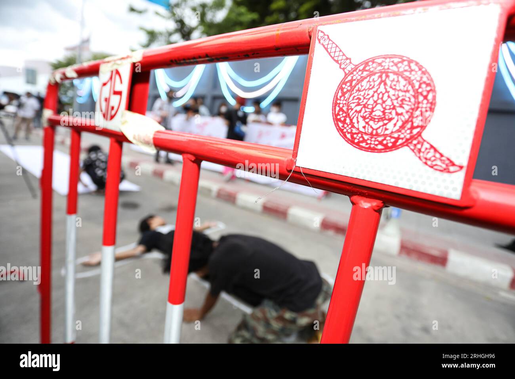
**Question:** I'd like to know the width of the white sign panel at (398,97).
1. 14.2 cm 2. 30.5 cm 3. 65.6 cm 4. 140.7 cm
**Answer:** 2

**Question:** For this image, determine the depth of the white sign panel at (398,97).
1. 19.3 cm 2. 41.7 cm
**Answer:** 2

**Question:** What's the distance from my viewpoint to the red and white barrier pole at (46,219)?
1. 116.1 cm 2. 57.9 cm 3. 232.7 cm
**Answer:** 1

